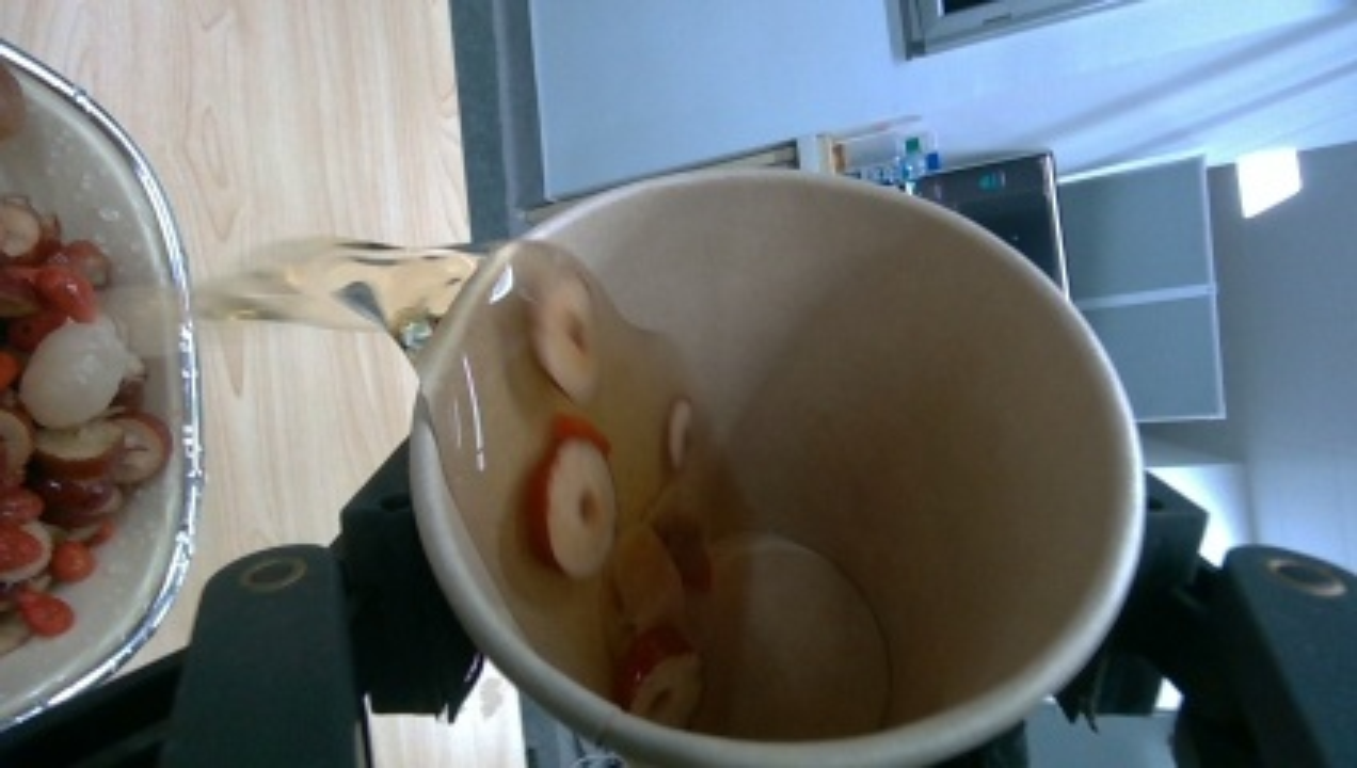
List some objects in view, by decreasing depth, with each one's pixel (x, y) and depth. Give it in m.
- red date slice: [145, 440]; 0.159 m
- red date slice: [72, 520]; 0.148 m
- red date slice: [91, 449]; 0.144 m
- red date slice: [59, 494]; 0.143 m

